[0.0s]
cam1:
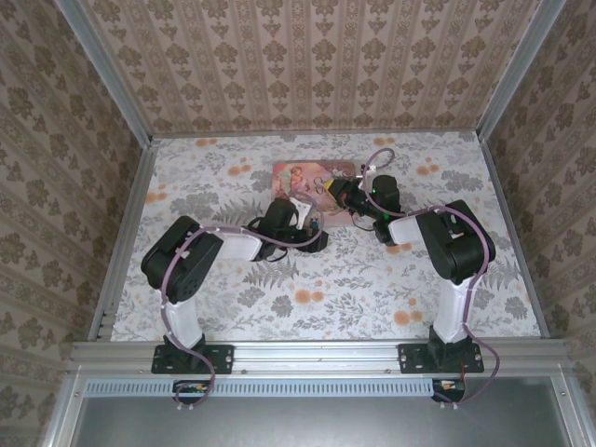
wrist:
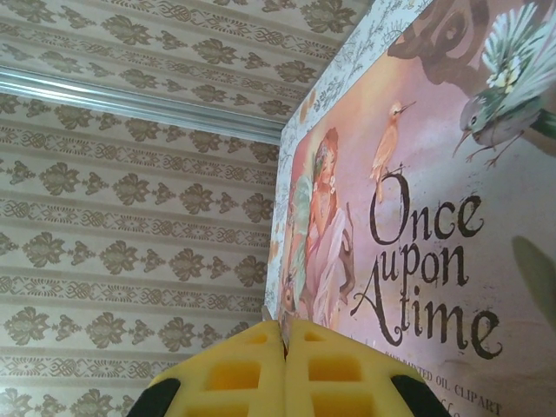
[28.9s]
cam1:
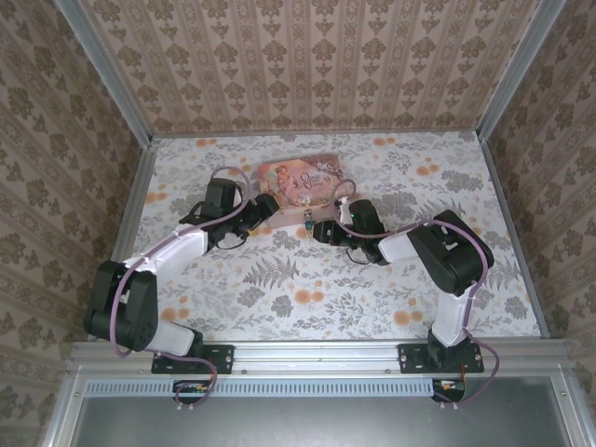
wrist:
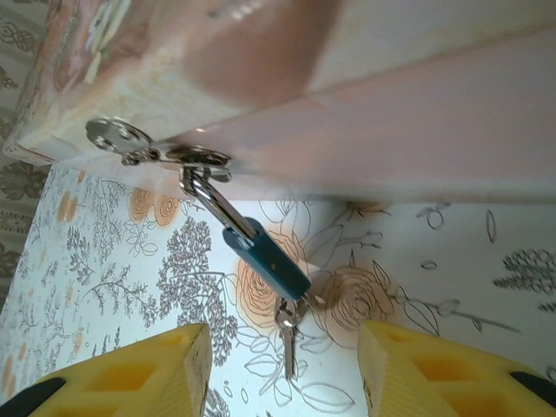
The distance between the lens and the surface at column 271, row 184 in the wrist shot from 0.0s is 788 millimeters.
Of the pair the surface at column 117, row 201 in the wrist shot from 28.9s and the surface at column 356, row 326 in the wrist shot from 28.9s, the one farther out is the surface at column 117, row 201 in the wrist shot from 28.9s.
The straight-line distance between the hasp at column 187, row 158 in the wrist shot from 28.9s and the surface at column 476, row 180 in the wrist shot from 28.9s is 69 millimeters.
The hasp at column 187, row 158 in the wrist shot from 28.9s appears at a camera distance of 85 millimeters.
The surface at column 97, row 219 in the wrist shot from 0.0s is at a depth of 683 millimeters.
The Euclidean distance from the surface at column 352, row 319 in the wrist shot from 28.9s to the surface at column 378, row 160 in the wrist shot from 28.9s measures 59 millimeters.
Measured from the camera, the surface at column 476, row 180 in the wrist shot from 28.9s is 77 millimeters away.
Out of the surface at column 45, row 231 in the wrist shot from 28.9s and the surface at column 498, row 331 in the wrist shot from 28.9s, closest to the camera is the surface at column 498, row 331 in the wrist shot from 28.9s.
